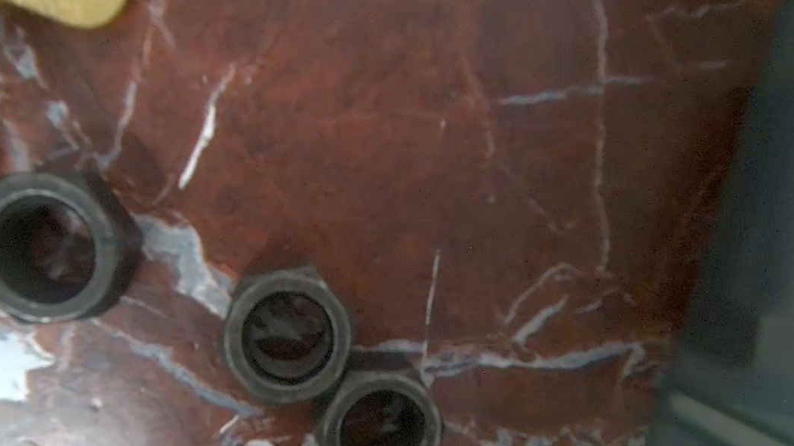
> Can the hand, opened 2 inches, get around the small grey metal hex nut located at 285,325?
yes
> From the camera, how far is the black hex nut located at 49,278? Tell me briefly.
3.2 inches.
> From the camera, how far is the small grey metal hex nut located at 285,325? Tell me briefly.
Looks like 3.6 inches.
